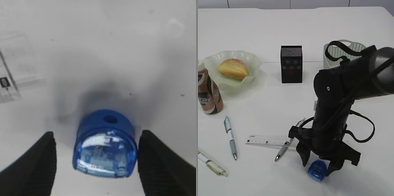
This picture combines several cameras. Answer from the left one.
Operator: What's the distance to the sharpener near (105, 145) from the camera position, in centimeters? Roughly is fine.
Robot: I'd say 11 cm.
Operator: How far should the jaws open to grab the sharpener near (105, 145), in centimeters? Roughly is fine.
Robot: 3 cm or so.
